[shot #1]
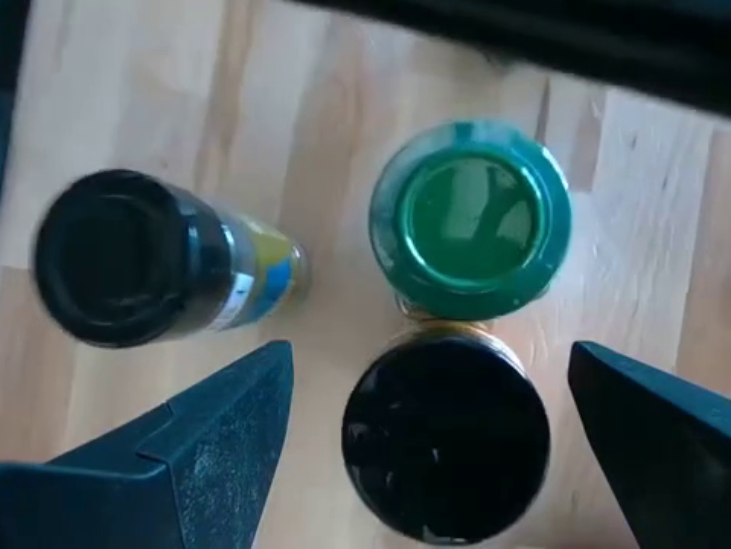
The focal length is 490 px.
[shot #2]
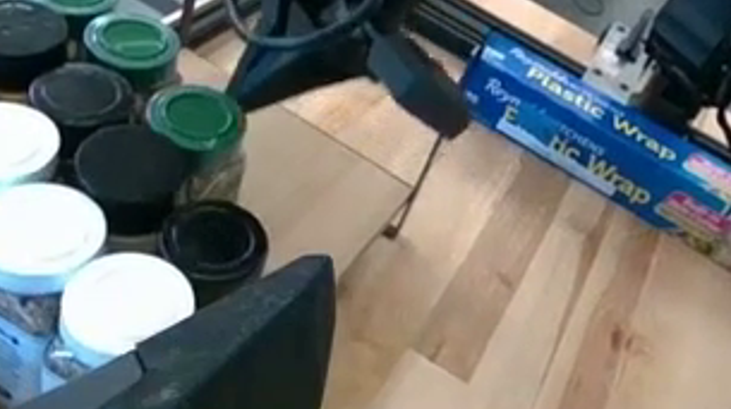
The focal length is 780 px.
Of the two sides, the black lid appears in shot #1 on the left.
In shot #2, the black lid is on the left.
